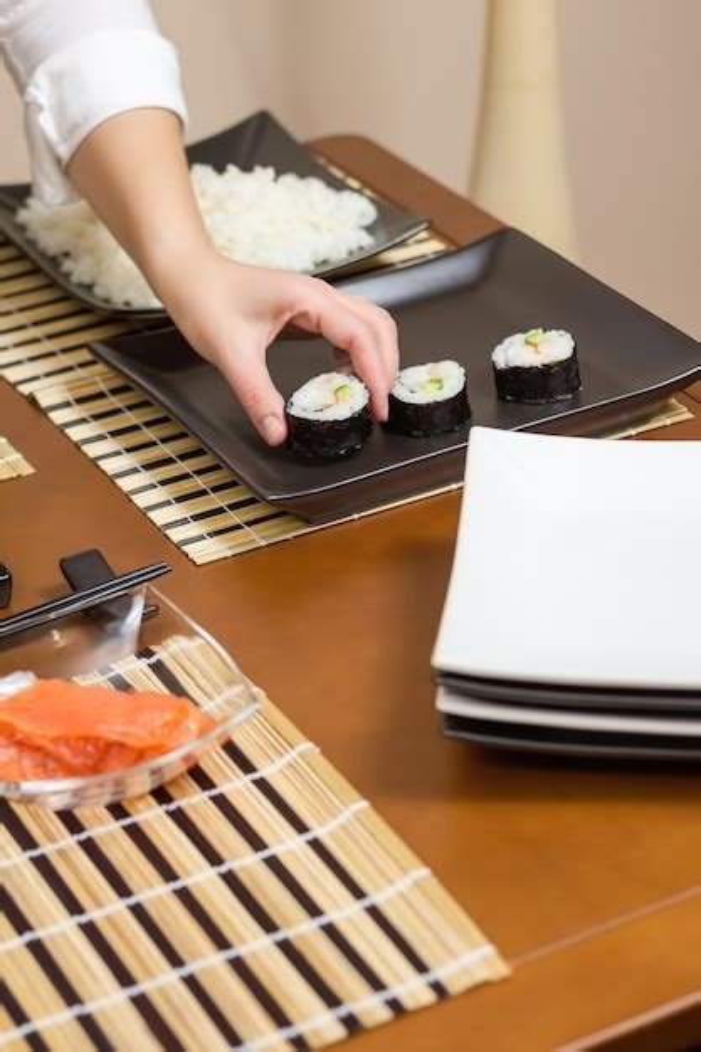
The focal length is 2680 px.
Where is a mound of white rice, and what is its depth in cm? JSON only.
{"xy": [229, 222], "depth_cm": 151.0}
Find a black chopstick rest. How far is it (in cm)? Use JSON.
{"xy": [96, 575], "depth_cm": 120.5}
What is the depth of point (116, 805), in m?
1.087
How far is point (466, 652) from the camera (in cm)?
107.9
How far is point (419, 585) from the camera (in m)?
1.213
